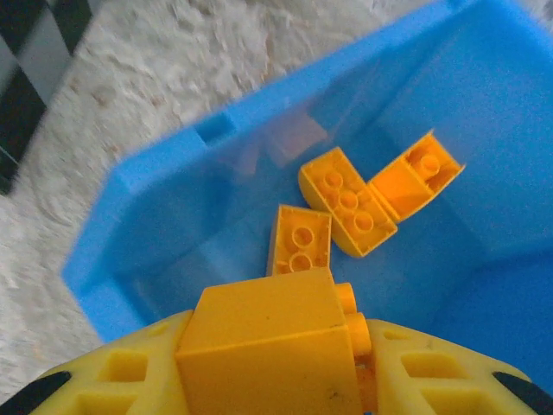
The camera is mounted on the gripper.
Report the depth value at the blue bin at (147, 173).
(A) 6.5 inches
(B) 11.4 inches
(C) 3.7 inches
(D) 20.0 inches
(C)
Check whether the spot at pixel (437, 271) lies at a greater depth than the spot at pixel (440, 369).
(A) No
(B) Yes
(B)
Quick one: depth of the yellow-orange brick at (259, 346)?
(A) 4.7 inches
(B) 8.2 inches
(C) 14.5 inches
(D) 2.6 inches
(D)
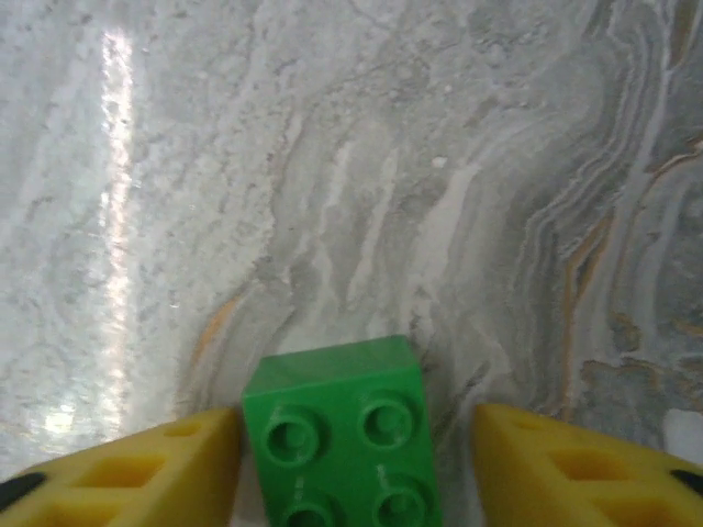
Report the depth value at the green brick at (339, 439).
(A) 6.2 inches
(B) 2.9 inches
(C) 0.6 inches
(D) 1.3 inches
(B)
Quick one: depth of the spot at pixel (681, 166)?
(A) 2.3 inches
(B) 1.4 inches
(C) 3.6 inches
(C)
